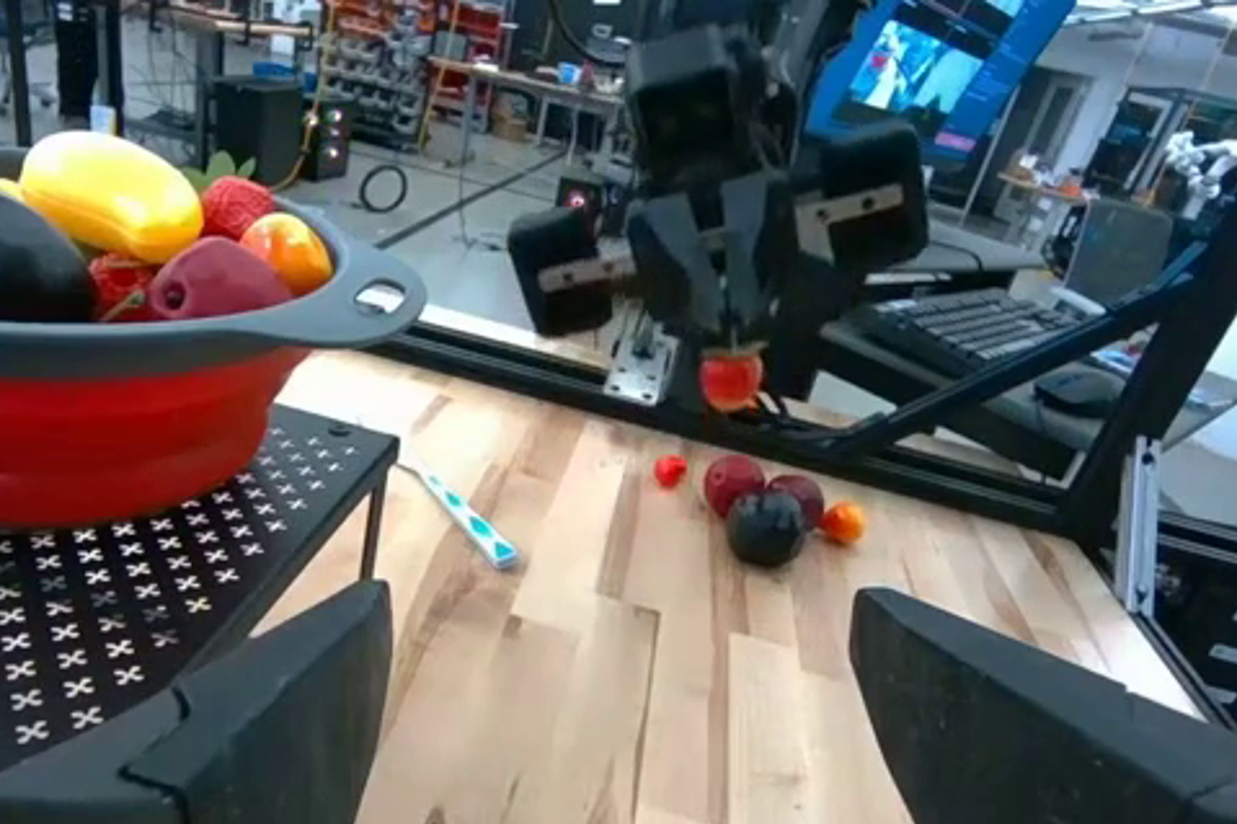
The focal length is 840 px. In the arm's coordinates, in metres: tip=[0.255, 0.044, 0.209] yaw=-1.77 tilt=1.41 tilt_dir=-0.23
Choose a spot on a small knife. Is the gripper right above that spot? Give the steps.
Small knife: pixel (468, 520)
Spot straight below the gripper: below the picture
Offset right in the picture: about -0.019 m
Offset up in the picture: about 0.292 m
Picture right, in the arm's axes = (cos(yaw), sin(yaw)) = (cos(-1.77), sin(-1.77)) = (-0.198, -0.980)
Picture up, in the arm's axes = (-sin(yaw), cos(yaw)) = (0.980, -0.198)
Move = offset right * picture right + offset up * picture up = -0.019 * (-0.198, -0.980) + 0.292 * (0.980, -0.198) = (0.290, -0.039) m
Target = tip + move = (0.255, 0.044) + (0.290, -0.039) = (0.545, 0.005) m
Distance to move = sqrt(0.290^2 + (-0.039)^2) = 0.293 m
Lined up (within 0.02 m)? 0.293 >= 0.02, so no
